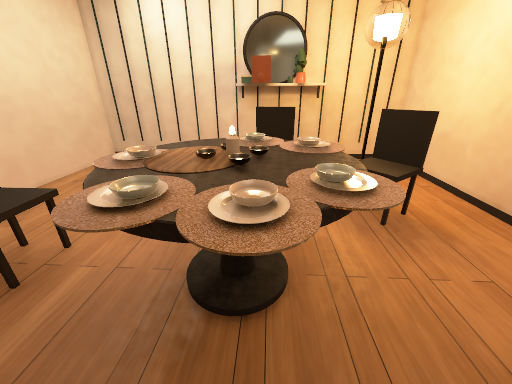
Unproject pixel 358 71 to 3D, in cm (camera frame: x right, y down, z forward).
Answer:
(164.0, -192.8, 361.2)

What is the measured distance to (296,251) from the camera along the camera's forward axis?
170.7cm

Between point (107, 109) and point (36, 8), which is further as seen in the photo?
point (107, 109)

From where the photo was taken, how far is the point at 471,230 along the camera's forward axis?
6.434 feet

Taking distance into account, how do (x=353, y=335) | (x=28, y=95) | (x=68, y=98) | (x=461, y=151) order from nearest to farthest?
(x=353, y=335) → (x=461, y=151) → (x=28, y=95) → (x=68, y=98)

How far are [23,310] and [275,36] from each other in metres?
4.072

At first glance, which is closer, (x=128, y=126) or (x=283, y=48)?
(x=283, y=48)

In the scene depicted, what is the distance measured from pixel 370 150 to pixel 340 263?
10.404 ft

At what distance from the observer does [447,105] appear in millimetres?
2815

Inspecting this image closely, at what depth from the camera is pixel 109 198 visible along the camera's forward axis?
0.730 metres

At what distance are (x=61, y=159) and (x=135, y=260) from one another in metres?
2.717

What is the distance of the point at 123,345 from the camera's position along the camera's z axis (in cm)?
107.0

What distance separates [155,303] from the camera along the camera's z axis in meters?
1.285

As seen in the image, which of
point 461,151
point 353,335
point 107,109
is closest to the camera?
point 353,335

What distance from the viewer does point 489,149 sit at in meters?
2.268

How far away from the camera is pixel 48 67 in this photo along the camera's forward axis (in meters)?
3.042

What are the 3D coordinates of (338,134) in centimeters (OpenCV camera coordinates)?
(146.7, -102.2, 401.3)

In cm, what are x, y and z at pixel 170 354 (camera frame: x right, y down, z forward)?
(-39.1, 74.3, 103.2)

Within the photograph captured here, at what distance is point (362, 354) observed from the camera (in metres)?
1.029

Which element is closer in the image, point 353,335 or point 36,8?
point 353,335

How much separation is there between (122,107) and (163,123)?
75.7 centimetres

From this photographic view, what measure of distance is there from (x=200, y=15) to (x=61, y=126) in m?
2.628

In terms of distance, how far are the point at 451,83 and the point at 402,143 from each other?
4.916 feet
